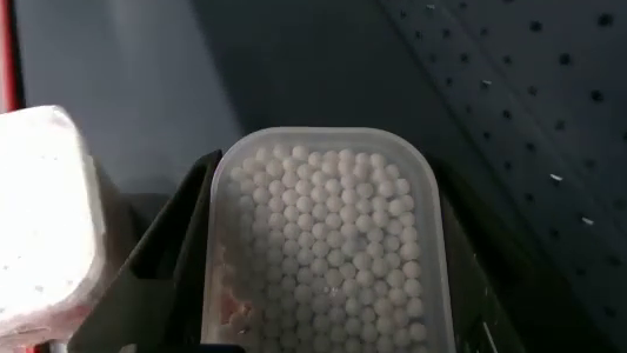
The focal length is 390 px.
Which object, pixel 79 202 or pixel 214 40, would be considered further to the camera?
pixel 214 40

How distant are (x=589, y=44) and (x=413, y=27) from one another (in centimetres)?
13.6

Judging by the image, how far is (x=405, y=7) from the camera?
1.035 feet

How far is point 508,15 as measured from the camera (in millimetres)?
238

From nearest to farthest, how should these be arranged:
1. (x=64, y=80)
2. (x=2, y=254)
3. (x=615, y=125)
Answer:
1. (x=2, y=254)
2. (x=615, y=125)
3. (x=64, y=80)

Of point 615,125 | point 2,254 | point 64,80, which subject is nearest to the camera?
point 2,254

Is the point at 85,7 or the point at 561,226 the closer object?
the point at 561,226

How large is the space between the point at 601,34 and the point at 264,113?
0.648 ft

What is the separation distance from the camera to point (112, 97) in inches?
10.78

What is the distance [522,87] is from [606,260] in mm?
105

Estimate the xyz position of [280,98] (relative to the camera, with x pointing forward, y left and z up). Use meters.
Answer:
(0.292, 0.025, 0.059)

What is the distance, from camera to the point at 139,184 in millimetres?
246

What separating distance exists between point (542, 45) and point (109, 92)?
11.08 inches

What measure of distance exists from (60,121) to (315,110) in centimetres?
17.1

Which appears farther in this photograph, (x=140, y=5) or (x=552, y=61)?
(x=140, y=5)

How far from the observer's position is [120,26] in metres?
0.305

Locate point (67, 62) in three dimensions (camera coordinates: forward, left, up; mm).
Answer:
(282, 187, 86)

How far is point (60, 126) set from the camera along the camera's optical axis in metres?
0.164

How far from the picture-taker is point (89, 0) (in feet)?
1.031

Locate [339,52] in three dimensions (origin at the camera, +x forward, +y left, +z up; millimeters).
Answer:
(319, -21, 101)

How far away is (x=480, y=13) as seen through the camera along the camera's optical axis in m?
0.255

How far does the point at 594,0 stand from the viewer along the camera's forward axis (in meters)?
0.196

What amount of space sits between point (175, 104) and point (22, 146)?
0.133m
